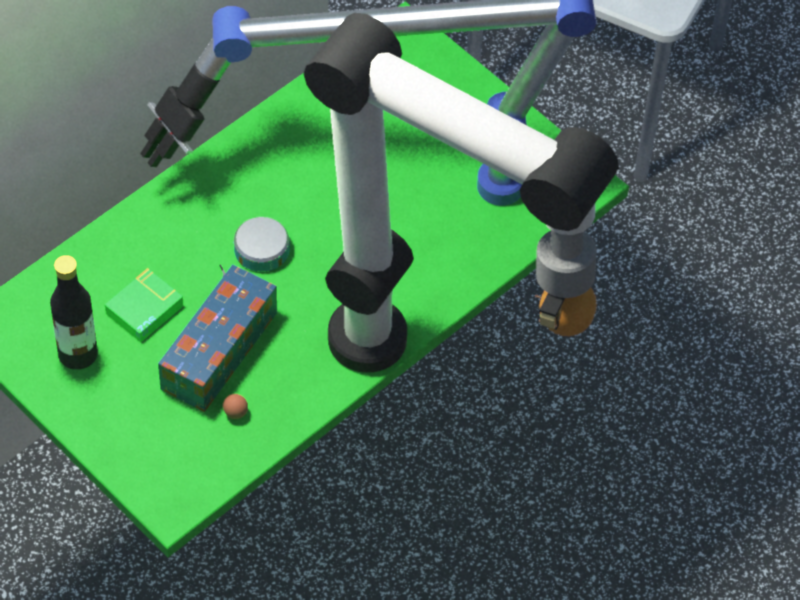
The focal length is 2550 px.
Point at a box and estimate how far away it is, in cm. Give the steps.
Pixel: (144, 305)
Edges: (120, 325), (167, 284)
Span in pixels = sqrt((167 - 120)^2 + (325 - 284)^2) = 62 px
Physical span: about 9.6 cm
Distance from the camera = focal length * physical span / span in pixels = 2550 * 9.6 / 62 = 394.8 cm
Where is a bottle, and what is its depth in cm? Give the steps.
Pixel: (72, 318)
Edges: (52, 315), (92, 309)
Span in pixels = sqrt((92 - 52)^2 + (315 - 309)^2) = 40 px
Physical span: about 5.7 cm
Distance from the camera = focal length * physical span / span in pixels = 2550 * 5.7 / 40 = 363.4 cm
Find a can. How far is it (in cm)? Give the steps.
Pixel: (261, 244)
Edges: (234, 244), (288, 244)
Span in pixels = 288 - 234 = 54 px
Physical span: about 8.2 cm
Distance from the camera = focal length * physical span / span in pixels = 2550 * 8.2 / 54 = 387.2 cm
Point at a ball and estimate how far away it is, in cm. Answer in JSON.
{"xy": [235, 406], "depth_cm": 371.1}
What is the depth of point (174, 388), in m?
3.737
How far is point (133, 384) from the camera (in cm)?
376.8
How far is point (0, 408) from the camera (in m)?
4.518
